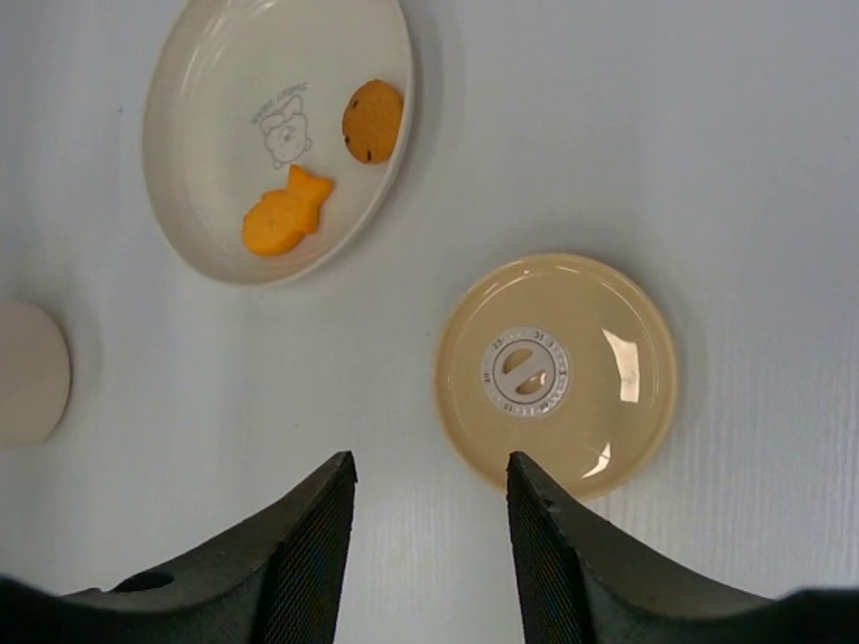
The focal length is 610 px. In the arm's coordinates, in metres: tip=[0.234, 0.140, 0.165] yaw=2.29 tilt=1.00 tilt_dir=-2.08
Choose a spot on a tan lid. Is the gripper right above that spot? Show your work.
Tan lid: pixel (557, 361)
Spot straight below the gripper: (575, 436)
Error right in the picture ~ -0.007 m
Error up in the picture ~ 0.034 m
Picture right, in the arm's axes = (cos(yaw), sin(yaw)) = (cos(2.29), sin(2.29)) = (-0.659, 0.752)
Picture up, in the arm's axes = (-sin(yaw), cos(yaw)) = (-0.752, -0.659)
Move = error right * picture right + error up * picture up = -0.007 * (-0.659, 0.752) + 0.034 * (-0.752, -0.659) = (-0.021, -0.028) m
New position = tip + move = (0.234, 0.140) + (-0.021, -0.028) = (0.213, 0.112) m
Distance to move = sqrt((-0.021)**2 + (-0.028)**2) = 0.035 m
Lined up (within 0.02 m)? 0.035 >= 0.02, so no
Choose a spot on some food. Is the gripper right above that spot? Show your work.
Food: pixel (371, 120)
Spot straight below the gripper: (575, 436)
Error right in the picture ~ -0.108 m
Error up in the picture ~ 0.166 m
Picture right, in the arm's axes = (cos(yaw), sin(yaw)) = (cos(2.29), sin(2.29)) = (-0.659, 0.752)
Picture up, in the arm's axes = (-sin(yaw), cos(yaw)) = (-0.752, -0.659)
Move = error right * picture right + error up * picture up = -0.108 * (-0.659, 0.752) + 0.166 * (-0.752, -0.659) = (-0.054, -0.191) m
New position = tip + move = (0.234, 0.140) + (-0.054, -0.191) = (0.180, -0.051) m
Distance to move = sqrt((-0.054)**2 + (-0.191)**2) = 0.198 m
Lined up (within 0.02 m)? 0.198 >= 0.02, so no
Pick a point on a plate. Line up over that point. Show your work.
Plate: pixel (257, 78)
Spot straight below the gripper: (575, 436)
Error right in the picture ~ -0.195 m
Error up in the picture ~ 0.213 m
Picture right, in the arm's axes = (cos(yaw), sin(yaw)) = (cos(2.29), sin(2.29)) = (-0.659, 0.752)
Picture up, in the arm's axes = (-sin(yaw), cos(yaw)) = (-0.752, -0.659)
Move = error right * picture right + error up * picture up = -0.195 * (-0.659, 0.752) + 0.213 * (-0.752, -0.659) = (-0.032, -0.287) m
New position = tip + move = (0.234, 0.140) + (-0.032, -0.287) = (0.202, -0.147) m
Distance to move = sqrt((-0.032)**2 + (-0.287)**2) = 0.289 m
Already lined up (within 0.02 m)? 0.289 >= 0.02, so no
